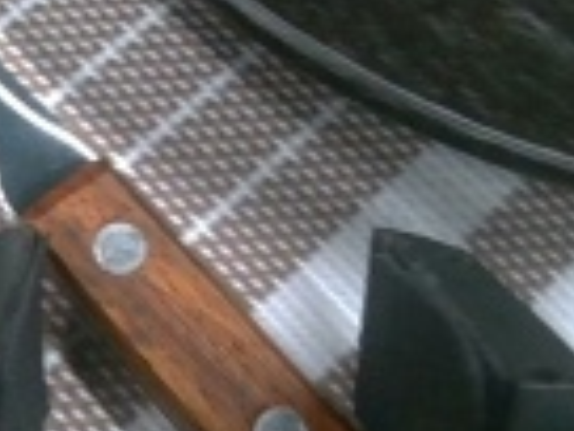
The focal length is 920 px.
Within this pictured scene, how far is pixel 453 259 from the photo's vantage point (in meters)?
0.09

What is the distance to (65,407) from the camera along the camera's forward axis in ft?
0.34

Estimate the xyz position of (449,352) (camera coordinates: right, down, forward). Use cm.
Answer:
(1.3, 1.2, 8.0)

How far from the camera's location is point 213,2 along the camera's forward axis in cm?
10.1

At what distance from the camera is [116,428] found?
106 mm

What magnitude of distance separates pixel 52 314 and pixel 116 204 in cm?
1.3

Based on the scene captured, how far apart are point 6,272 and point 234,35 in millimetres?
55

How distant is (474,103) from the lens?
102mm

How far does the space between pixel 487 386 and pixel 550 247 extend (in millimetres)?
53

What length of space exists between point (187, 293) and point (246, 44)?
4.6cm

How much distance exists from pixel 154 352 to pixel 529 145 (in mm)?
44

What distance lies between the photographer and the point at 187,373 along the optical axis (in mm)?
89

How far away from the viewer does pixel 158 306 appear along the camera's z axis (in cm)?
9.1

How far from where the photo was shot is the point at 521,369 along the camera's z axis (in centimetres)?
7.4

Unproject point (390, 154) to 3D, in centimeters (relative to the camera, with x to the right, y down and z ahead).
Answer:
(1.3, -0.8, 12.4)

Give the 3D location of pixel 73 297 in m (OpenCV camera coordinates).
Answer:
(-0.022, 0.008, 0.092)

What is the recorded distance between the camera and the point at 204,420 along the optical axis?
0.288ft

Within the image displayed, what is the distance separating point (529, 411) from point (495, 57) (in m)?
0.05
